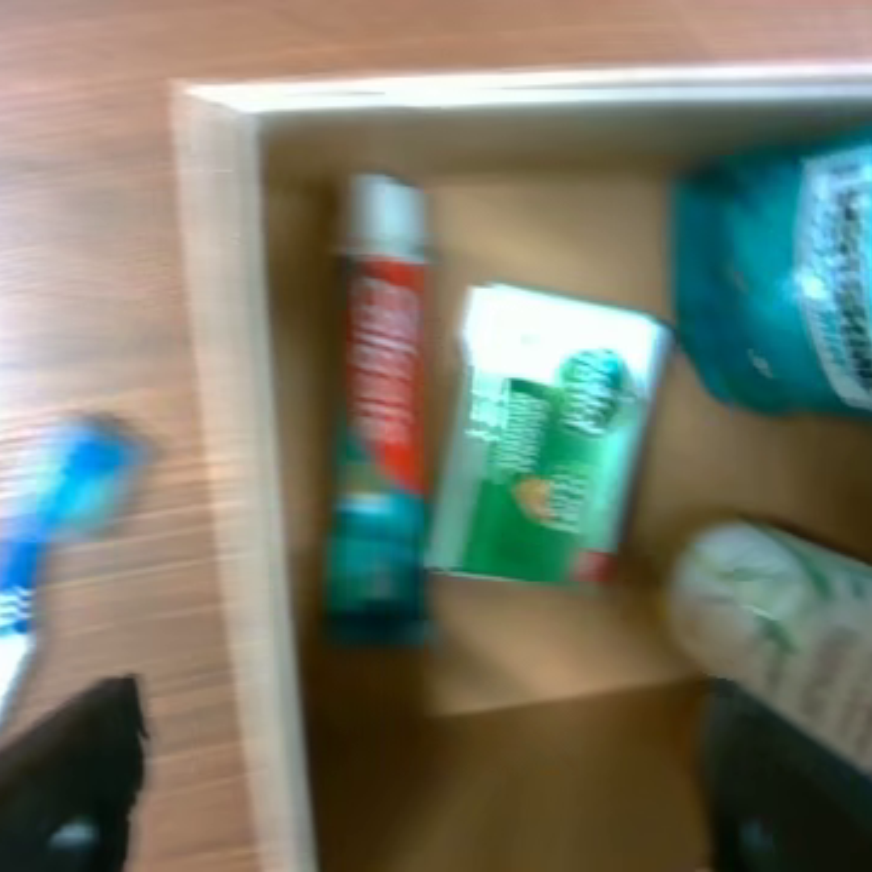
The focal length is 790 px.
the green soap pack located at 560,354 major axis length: 0.09 m
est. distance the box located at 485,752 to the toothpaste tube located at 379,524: 0.09 m
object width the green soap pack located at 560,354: 0.06 m
